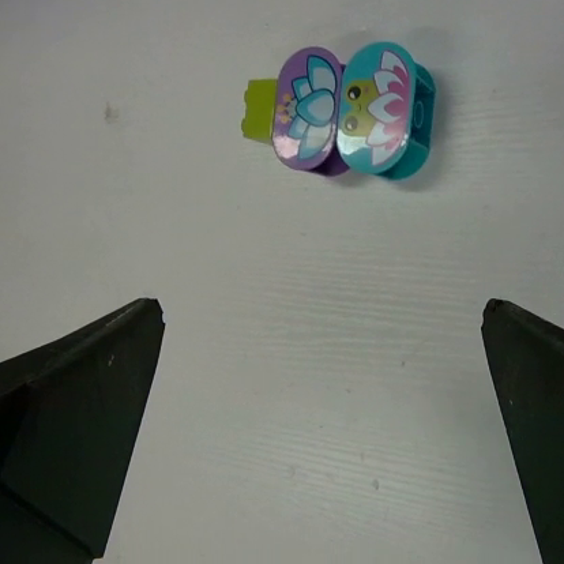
left or right for the cyan at 380,109
right
How much more forward travel do the fingers need to be level with the cyan at 380,109?
0.129 meters
